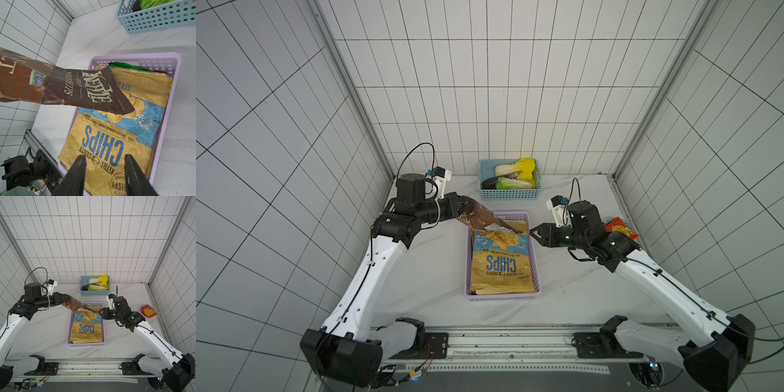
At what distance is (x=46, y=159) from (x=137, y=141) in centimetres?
43.5

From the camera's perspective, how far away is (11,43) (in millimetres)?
574

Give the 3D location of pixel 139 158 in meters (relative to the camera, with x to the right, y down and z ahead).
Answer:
(0.086, 0.115, 0.218)

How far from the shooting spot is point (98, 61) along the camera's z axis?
0.365 metres

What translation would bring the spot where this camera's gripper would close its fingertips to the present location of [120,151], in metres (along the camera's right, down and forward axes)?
(0.043, 0.061, 0.147)

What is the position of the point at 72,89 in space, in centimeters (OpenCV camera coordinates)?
(-3.6, -1.2, 16.3)

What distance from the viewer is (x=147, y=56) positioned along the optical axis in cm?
25.2

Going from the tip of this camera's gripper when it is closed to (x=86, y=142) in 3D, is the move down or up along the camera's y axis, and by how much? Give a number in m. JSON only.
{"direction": "down", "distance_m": 0.057}

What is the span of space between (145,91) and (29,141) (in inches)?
26.73

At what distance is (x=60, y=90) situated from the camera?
143 millimetres

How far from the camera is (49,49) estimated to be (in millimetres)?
709

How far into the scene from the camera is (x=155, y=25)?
33.1 cm

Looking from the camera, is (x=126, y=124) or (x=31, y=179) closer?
(x=126, y=124)

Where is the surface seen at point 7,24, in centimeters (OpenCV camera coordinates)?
(-43.2, -32.7, 55.2)

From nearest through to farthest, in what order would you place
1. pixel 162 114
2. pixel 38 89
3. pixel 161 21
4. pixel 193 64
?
pixel 38 89, pixel 162 114, pixel 193 64, pixel 161 21

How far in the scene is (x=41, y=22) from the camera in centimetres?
65.0

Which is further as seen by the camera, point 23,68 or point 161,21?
point 161,21

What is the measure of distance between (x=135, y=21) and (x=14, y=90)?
371 millimetres

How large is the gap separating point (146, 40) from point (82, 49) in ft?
1.039

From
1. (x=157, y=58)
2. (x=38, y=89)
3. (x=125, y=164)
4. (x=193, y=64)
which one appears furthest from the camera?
(x=193, y=64)

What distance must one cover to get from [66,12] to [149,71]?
71.7 centimetres

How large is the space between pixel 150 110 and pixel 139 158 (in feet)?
0.310

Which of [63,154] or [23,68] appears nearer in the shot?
[23,68]

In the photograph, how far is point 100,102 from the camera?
0.559 feet

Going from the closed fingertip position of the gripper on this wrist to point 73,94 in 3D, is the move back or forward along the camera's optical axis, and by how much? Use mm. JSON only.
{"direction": "forward", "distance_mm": 58}

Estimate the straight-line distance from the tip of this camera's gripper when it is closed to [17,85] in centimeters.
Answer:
11.7

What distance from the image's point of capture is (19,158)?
1.341ft
